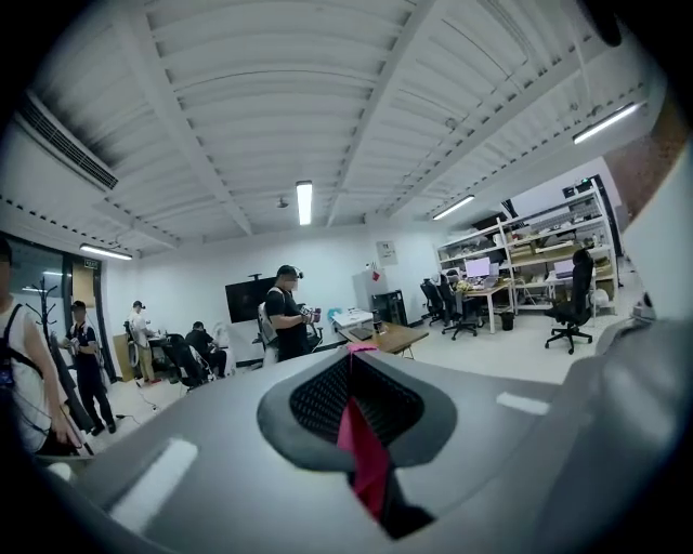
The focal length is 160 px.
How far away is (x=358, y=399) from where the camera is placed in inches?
3.80

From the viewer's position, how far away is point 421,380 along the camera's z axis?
61 mm
